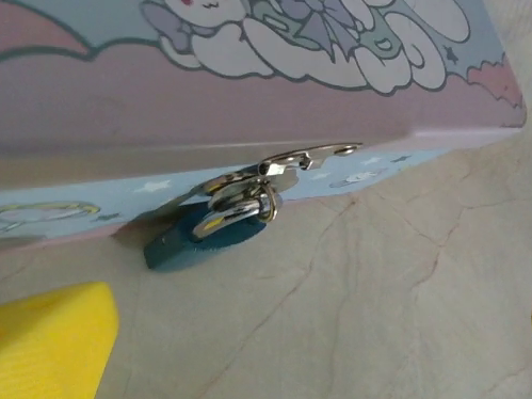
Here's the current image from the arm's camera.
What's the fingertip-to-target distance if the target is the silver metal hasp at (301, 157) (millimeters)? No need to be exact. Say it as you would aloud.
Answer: thirty-six millimetres
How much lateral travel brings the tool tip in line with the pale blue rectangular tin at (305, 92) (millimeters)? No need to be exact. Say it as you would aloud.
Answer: three millimetres left
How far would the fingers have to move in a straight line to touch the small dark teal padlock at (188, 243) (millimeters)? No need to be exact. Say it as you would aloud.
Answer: thirty-six millimetres
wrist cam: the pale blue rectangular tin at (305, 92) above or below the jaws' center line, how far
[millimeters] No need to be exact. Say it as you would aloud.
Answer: forty-nine millimetres up
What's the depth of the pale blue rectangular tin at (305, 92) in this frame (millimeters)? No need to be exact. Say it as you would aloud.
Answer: seventy-four millimetres
